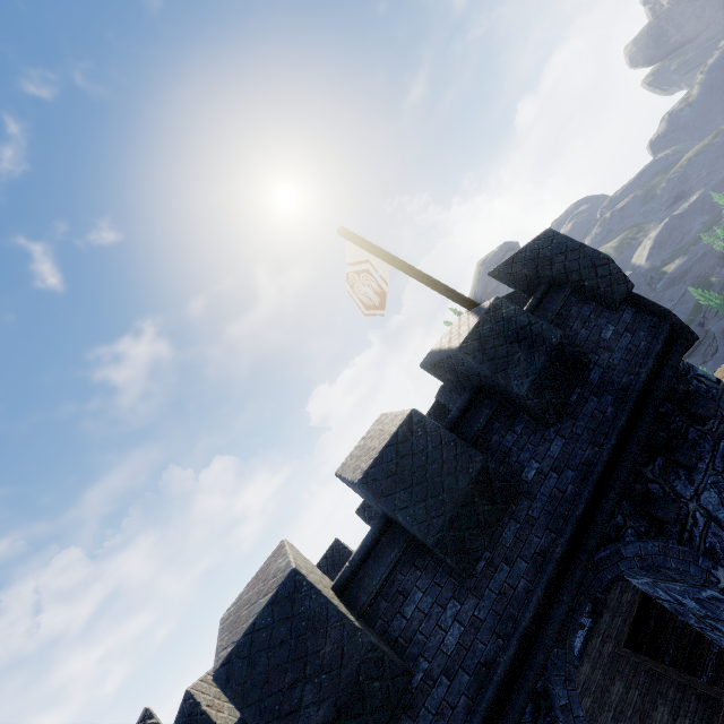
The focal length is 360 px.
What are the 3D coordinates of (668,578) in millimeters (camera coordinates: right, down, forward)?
(4864, 3443, 5754)

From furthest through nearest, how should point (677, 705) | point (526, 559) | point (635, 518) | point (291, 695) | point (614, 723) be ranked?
1. point (614, 723)
2. point (677, 705)
3. point (635, 518)
4. point (526, 559)
5. point (291, 695)

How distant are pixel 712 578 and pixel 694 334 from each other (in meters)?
3.80

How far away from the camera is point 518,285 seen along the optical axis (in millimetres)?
7117

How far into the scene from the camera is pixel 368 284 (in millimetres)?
10047

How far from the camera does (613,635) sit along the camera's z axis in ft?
33.6

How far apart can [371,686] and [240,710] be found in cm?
140

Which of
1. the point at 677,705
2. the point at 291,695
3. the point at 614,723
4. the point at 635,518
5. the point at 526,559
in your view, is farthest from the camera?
the point at 614,723

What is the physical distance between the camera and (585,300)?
261 inches

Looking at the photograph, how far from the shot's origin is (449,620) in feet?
14.9

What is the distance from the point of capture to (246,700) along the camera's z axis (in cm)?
385

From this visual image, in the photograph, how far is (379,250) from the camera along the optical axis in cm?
869

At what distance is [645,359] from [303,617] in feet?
21.3

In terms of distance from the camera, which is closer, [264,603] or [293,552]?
[264,603]

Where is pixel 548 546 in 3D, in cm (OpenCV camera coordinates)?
(252, 250, 489)

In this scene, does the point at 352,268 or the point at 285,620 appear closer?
the point at 285,620

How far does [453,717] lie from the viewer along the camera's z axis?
4.15 m

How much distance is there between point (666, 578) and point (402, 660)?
4653 millimetres

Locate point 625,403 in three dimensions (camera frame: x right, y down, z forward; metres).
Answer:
(4.18, 0.66, 5.76)

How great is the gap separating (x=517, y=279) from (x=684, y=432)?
12.4 ft

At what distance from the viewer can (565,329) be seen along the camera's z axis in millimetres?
6371

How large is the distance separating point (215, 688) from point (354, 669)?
4.55 meters
